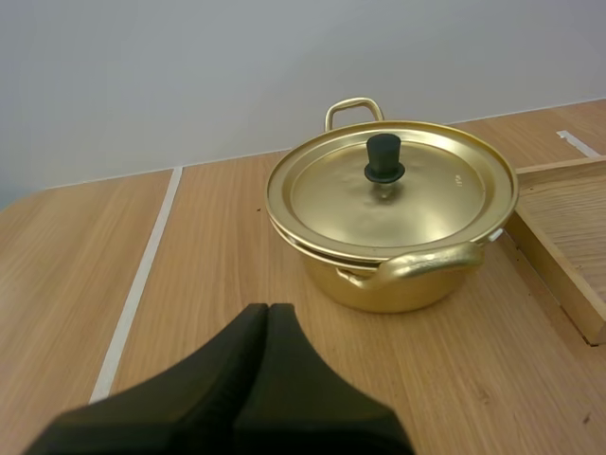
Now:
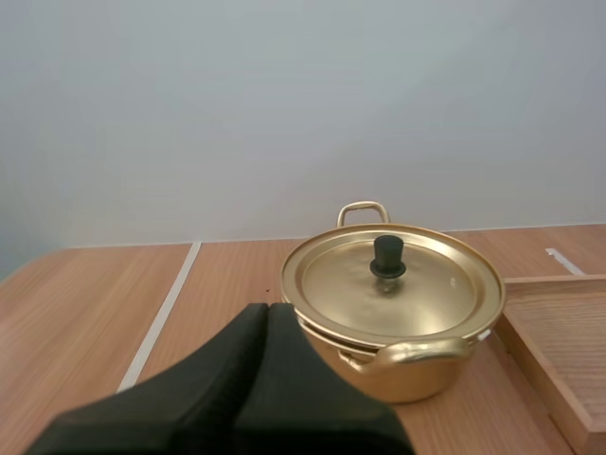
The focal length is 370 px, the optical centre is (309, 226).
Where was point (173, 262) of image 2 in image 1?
[156, 191]
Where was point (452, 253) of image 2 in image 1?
[456, 147]
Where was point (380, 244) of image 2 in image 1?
[373, 145]
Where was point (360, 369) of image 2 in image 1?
[361, 285]
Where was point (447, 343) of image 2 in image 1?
[456, 250]
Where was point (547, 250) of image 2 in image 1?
[559, 133]
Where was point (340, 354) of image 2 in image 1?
[338, 271]
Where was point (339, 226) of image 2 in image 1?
[327, 130]
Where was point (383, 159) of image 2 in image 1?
[371, 47]
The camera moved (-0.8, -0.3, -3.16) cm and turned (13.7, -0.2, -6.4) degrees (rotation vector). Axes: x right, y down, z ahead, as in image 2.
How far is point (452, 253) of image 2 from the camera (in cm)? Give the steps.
In image 1: (456, 147)
Lens distortion: small
Corrected for the turn = (456, 147) rotated by (-13.7, 0.2, 6.4) degrees = (458, 253)
Shift in x = 458 - 452 = 6 px, too small to triangulate
Estimated depth: about 32.3 cm
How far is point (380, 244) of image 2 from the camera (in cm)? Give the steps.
In image 1: (373, 145)
Lens distortion: small
Corrected for the turn = (373, 145) rotated by (-13.7, 0.2, 6.4) degrees = (377, 242)
Shift in x = 377 - 380 = -3 px, too small to triangulate
Estimated depth: about 28.2 cm
